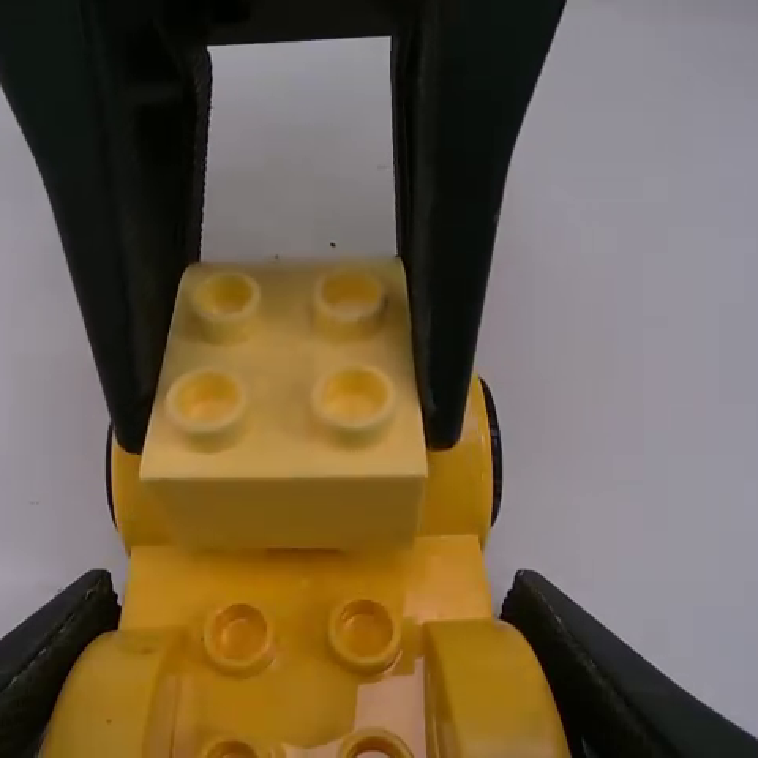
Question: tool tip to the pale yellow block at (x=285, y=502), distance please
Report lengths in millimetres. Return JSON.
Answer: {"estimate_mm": 27}

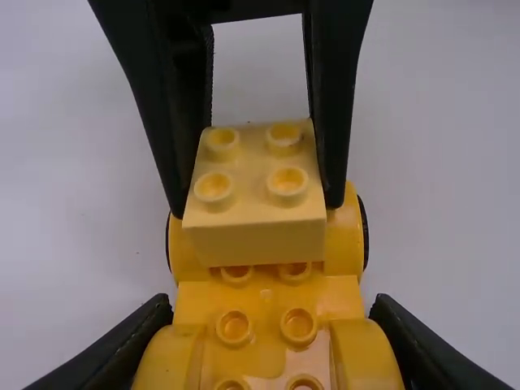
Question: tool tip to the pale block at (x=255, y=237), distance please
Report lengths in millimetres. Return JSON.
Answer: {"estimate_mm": 31}

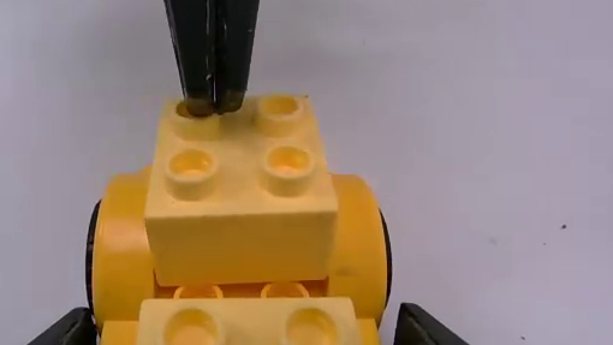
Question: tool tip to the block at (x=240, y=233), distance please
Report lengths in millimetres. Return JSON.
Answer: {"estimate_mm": 28}

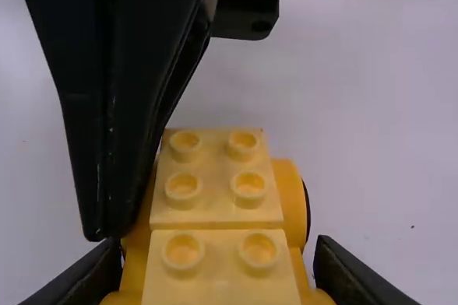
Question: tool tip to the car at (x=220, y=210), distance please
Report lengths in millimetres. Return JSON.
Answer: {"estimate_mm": 27}

